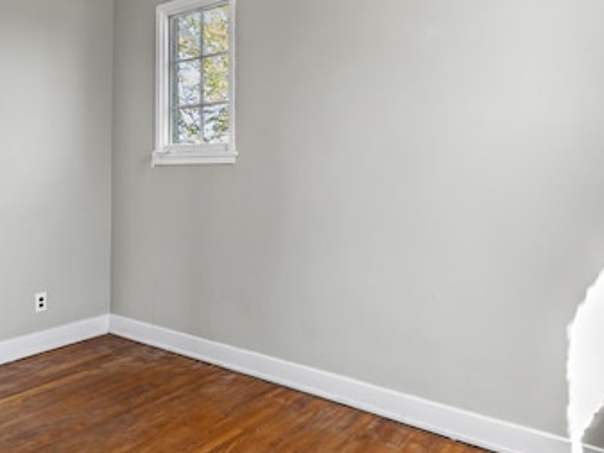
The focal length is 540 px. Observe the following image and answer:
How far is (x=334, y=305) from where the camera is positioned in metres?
3.13

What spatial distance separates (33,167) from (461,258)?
275 cm

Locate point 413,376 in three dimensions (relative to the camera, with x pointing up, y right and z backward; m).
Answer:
(-0.75, 0.53, -2.93)

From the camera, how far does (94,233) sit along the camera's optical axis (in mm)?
3968

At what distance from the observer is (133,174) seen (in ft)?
12.9

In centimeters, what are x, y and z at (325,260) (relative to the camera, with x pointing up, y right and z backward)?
(-19, 11, -314)

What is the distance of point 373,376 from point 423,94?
1493 millimetres

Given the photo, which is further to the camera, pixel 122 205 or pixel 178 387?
pixel 122 205

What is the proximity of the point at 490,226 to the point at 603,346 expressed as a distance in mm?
637

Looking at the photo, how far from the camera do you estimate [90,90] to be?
12.6 ft

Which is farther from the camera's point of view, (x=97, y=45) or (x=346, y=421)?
(x=97, y=45)

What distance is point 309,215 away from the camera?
10.4 feet

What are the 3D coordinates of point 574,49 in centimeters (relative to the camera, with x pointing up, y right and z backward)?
(75, 111, -244)

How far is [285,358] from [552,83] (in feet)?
6.58

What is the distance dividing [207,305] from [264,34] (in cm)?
179

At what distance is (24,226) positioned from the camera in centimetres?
346

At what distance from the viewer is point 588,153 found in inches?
96.7

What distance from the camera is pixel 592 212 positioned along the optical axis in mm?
2469

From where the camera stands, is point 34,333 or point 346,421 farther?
point 34,333

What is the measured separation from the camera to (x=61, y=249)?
147 inches

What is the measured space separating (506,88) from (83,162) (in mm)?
2832
